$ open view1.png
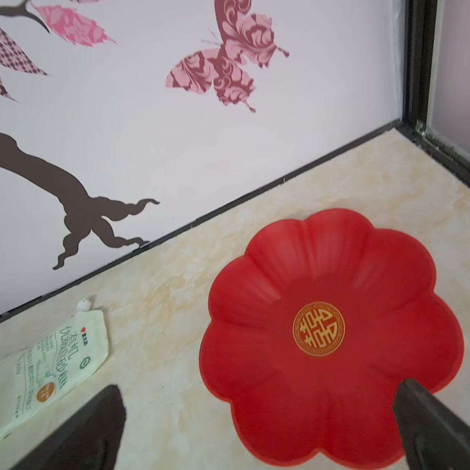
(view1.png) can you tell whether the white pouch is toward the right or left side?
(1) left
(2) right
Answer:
(1)
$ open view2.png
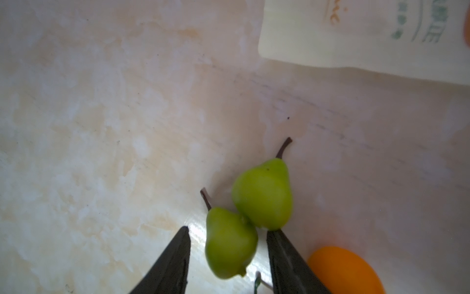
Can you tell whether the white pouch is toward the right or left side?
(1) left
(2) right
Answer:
(2)
